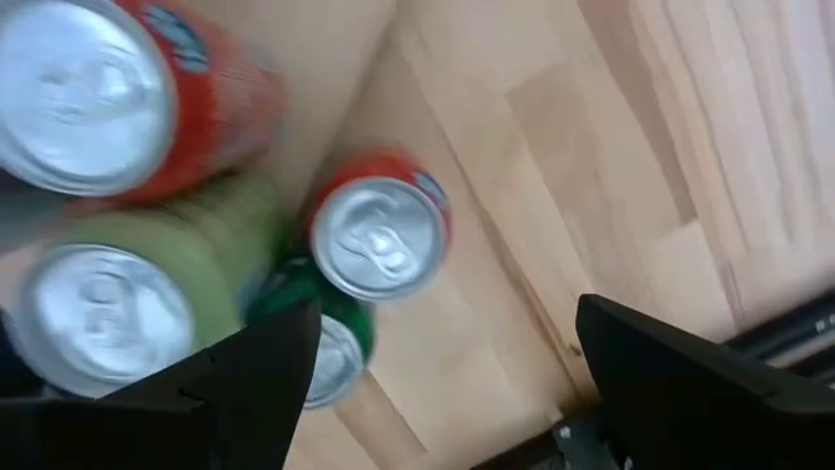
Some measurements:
If a lamp at the camera lit two equally pale objects, which would get more light, the light-green can located at <106, 313> or the dark-green can located at <332, 355>?
Answer: The light-green can.
If the light-green can located at <106, 313> were shoved straight toward the small red can located at <379, 235>, which way would it slide in the camera's view, right or left?
Answer: Right.
If the photo were rotated 90 degrees clockwise, would the light-green can located at <106, 313> appear above or below the small red can located at <379, 235>?
Answer: Above.
